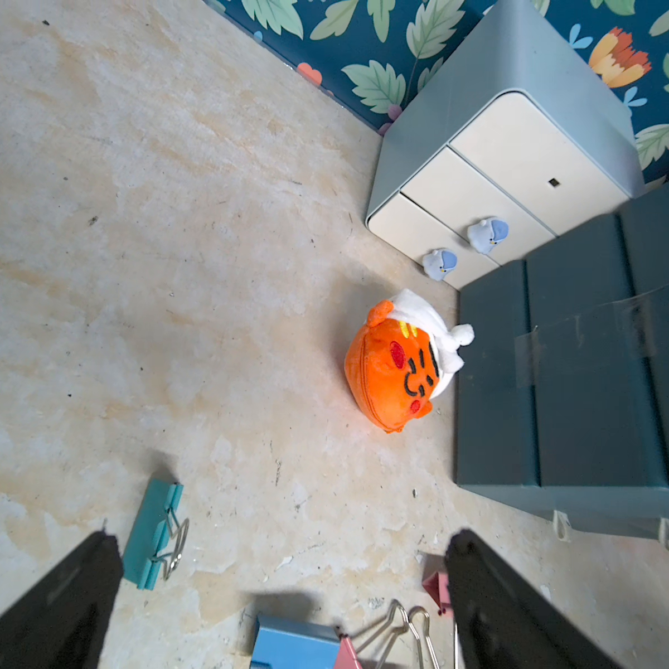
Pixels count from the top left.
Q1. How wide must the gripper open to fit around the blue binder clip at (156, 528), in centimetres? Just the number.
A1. 3.2

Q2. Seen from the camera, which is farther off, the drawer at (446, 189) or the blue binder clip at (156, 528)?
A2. drawer

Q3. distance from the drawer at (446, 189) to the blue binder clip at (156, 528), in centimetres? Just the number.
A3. 33.0

